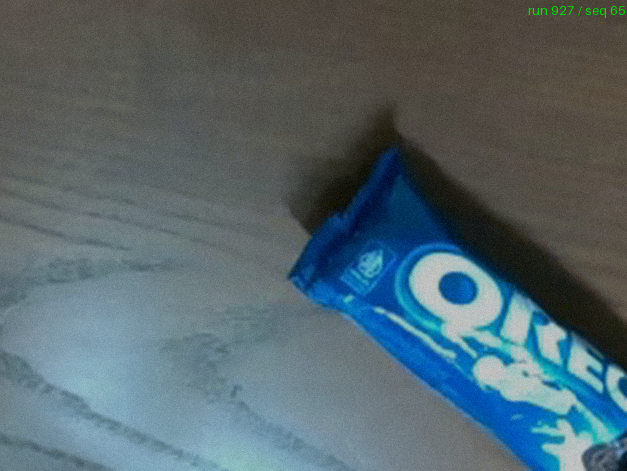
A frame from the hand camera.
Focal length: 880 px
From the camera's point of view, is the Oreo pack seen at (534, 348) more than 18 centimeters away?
Yes.
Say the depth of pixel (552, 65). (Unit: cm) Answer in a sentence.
The z-distance from the camera to pixel (552, 65) is 31.1 centimeters.
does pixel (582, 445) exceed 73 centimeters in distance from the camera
No.
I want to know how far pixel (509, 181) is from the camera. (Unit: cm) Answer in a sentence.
The camera's distance to pixel (509, 181) comes out to 31.6 centimeters.
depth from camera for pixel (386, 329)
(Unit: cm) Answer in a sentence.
From where the picture was taken, pixel (386, 329) is about 28.5 centimeters away.
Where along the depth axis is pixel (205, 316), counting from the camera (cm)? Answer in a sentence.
Measured from the camera, pixel (205, 316) is 31.4 centimeters away.
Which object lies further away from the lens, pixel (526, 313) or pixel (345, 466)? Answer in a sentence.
Of pixel (526, 313) and pixel (345, 466), the more remote from the camera is pixel (345, 466).
